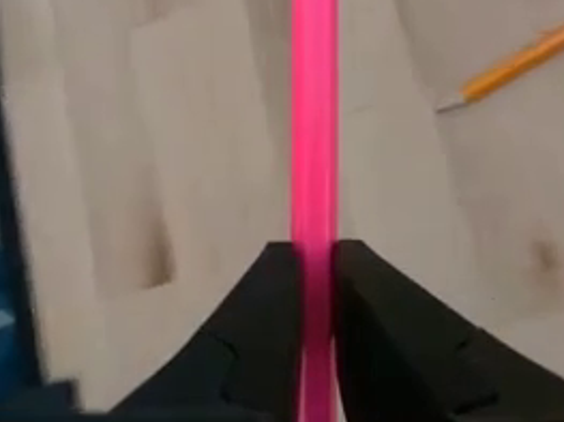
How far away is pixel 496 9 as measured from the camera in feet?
0.916

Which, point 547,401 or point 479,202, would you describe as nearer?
point 547,401

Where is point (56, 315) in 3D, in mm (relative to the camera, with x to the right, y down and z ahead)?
(-121, 56, 370)

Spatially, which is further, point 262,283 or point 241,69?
point 241,69

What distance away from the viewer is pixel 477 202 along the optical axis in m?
0.284

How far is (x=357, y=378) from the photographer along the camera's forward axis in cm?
8.7

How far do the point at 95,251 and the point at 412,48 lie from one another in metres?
0.189

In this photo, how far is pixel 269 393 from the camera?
6.2cm

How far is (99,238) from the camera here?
358 mm

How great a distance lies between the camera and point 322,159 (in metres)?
0.103

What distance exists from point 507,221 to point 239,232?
0.118m

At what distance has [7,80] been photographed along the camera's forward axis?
384 millimetres

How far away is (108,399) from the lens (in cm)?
35.6

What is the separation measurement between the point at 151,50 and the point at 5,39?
0.103 meters

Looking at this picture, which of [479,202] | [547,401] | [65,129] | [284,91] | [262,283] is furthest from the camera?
[65,129]

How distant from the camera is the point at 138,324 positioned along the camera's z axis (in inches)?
13.74

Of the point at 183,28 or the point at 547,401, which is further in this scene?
the point at 183,28

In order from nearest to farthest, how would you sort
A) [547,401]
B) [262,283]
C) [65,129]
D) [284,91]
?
[547,401], [262,283], [284,91], [65,129]

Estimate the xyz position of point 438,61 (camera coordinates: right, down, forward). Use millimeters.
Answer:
(65, -63, 289)

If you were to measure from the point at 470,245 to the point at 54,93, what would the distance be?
0.232 m

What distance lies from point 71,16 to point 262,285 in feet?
1.058

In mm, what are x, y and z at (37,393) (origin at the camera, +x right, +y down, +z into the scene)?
(-130, 96, 367)

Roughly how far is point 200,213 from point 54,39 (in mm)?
134
